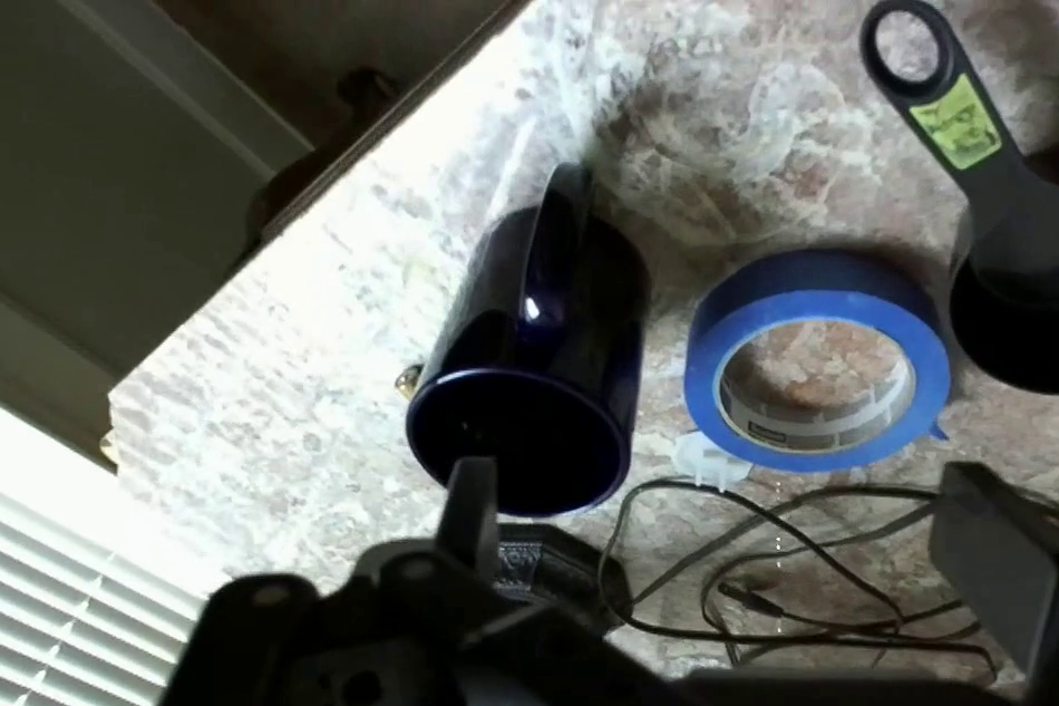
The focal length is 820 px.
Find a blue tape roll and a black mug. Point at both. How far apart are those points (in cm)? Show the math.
Blue tape roll: at (803, 286), depth ≈ 31.2 cm
Black mug: at (550, 299), depth ≈ 26.5 cm
Difference in the image plane ≈ 9.7 cm
Depth difference = 31.2 − 26.5 = 4.7 cm
Straight-line distance = √(difference in the image plane² + depth difference²) = √(9.7² + 4.7²) = 10.8 cm
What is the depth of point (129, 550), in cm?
66.2
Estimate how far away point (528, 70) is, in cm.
29.4
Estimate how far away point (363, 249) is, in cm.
36.6
